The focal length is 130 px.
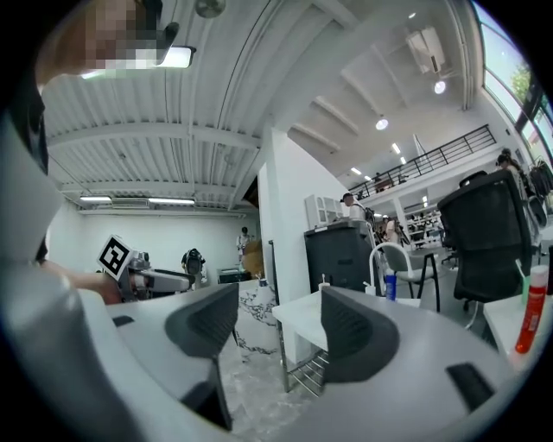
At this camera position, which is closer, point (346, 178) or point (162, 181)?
point (162, 181)

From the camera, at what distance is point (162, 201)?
251.7 cm

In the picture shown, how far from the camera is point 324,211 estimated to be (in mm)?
2508

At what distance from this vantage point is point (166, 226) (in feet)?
10.88

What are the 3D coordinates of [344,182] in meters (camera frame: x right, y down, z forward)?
(3.675, -2.189, 6.603)

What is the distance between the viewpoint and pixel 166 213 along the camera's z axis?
10.782 feet

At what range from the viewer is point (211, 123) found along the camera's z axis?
1.46m

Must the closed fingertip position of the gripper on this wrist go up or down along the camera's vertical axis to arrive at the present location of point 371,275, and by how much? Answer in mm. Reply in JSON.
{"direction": "down", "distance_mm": 233}

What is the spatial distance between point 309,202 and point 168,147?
9.220 ft

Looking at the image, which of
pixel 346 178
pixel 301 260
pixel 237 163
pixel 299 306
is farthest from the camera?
pixel 346 178

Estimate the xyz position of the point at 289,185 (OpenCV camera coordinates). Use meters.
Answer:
(0.122, -0.379, 1.305)

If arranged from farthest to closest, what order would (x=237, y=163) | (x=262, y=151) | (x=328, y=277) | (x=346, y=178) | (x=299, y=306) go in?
(x=346, y=178) > (x=237, y=163) > (x=262, y=151) > (x=328, y=277) > (x=299, y=306)

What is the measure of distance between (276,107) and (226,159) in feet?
4.24

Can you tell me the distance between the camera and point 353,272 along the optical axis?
87.4 cm

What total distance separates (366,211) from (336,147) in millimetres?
5776

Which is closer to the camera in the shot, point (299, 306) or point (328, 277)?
point (299, 306)

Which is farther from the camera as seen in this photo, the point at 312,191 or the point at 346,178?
the point at 346,178

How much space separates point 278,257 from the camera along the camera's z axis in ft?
3.94

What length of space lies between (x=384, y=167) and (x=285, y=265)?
6.82 meters

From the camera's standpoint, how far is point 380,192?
15.870 feet

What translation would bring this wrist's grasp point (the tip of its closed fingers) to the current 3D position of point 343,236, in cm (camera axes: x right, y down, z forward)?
(53.1, 6.1, 86.9)

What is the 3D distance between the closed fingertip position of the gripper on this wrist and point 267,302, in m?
1.33

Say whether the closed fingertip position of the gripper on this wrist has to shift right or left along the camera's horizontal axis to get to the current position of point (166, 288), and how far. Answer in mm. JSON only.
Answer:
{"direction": "left", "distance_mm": 191}

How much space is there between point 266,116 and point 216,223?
3558 millimetres

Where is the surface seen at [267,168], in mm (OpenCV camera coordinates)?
(-124, -621, 1449)

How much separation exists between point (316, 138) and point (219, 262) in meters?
6.70

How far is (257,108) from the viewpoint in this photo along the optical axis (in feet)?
4.42
